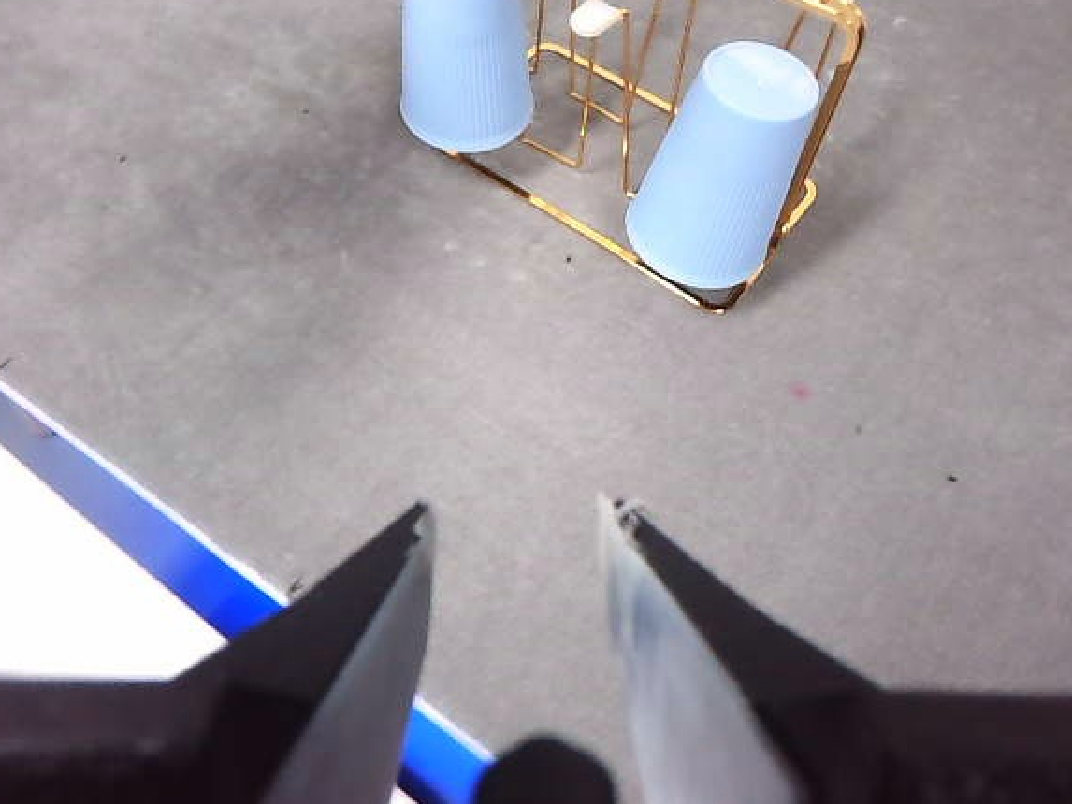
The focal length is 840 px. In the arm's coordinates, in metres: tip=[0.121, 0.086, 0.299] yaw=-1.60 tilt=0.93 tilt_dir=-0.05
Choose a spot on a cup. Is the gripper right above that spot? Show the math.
Cup: at (466, 81)
Going straight down, the gripper lands at: (499, 759)
Offset right in the picture ≈ -0.031 m
Offset up in the picture ≈ 0.326 m
Picture right, in the arm's axes = (cos(yaw), sin(yaw)) = (cos(-1.60), sin(-1.60)) = (-0.029, -1.000)
Picture up, in the arm's axes = (-sin(yaw), cos(yaw)) = (1.000, -0.029)
Move = offset right × picture right + offset up × picture up = -0.031 × (-0.029, -1.000) + 0.326 × (1.000, -0.029) = (0.327, 0.022) m
Goal = tip + move = (0.121, 0.086) + (0.327, 0.022) = (0.448, 0.108) m
Distance to move = √(0.327² + 0.022²) = 0.328 m
Lined up (within 0.02 m)? 0.328 ≥ 0.02, so no
